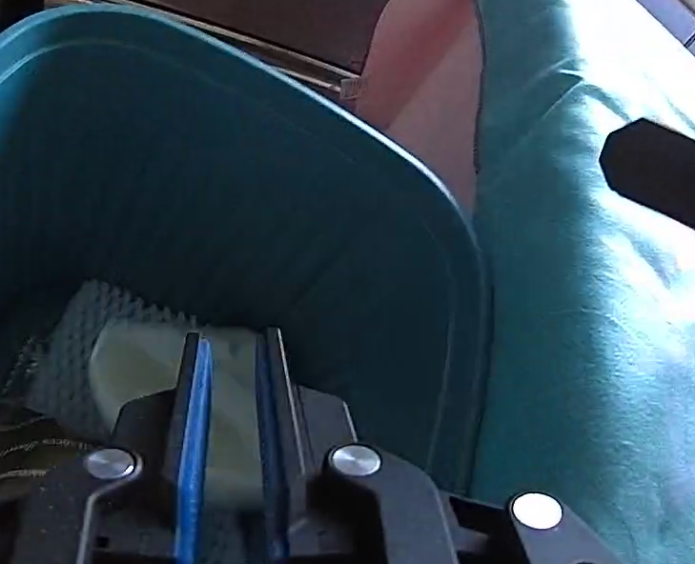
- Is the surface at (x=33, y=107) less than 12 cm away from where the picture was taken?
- no
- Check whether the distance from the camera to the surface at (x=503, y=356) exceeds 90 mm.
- yes
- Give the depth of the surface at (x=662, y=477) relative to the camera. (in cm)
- 13.6 cm or so.
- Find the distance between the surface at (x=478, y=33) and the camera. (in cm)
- Approximately 36.0 cm.
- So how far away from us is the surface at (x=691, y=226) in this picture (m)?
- The depth is 0.120 m.
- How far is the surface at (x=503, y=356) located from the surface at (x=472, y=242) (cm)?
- Roughly 5.0 cm in a straight line.
